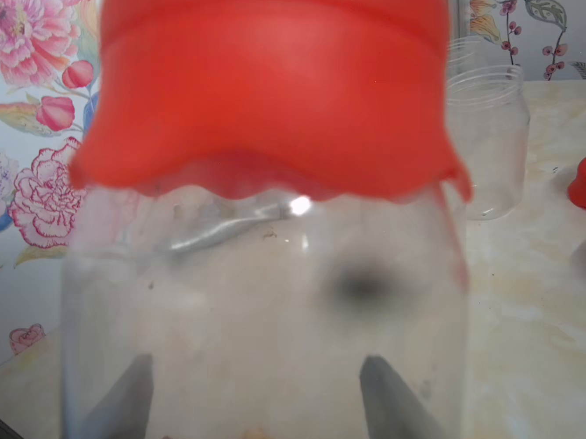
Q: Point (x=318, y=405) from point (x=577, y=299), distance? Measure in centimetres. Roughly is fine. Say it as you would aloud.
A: twenty-one centimetres
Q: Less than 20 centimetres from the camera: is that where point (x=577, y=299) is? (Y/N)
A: N
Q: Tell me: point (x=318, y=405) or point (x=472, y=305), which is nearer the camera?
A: point (x=318, y=405)
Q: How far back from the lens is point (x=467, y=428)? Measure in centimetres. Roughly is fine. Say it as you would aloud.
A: twenty centimetres
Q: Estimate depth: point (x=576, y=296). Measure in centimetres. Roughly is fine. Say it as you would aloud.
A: twenty-five centimetres
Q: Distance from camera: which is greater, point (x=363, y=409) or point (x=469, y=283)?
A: point (x=469, y=283)
